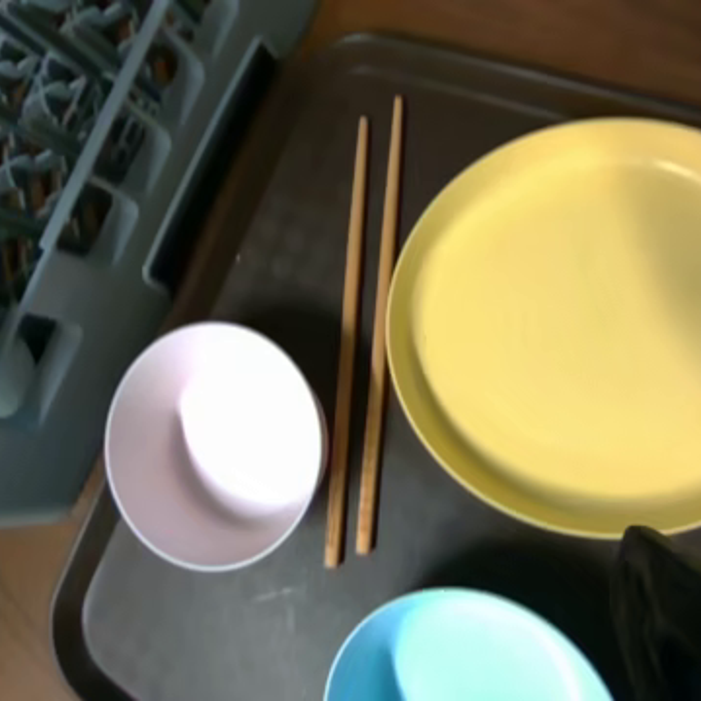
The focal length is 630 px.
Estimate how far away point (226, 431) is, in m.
0.35
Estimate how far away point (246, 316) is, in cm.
36.2
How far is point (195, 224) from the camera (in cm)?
37.5
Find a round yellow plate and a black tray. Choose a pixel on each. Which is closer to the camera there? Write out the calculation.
Round yellow plate: at (624, 304), depth ~ 29.0 cm
Black tray: at (174, 633), depth ~ 35.5 cm
Depths: 29.0 < 35.5
Closer to the camera: round yellow plate
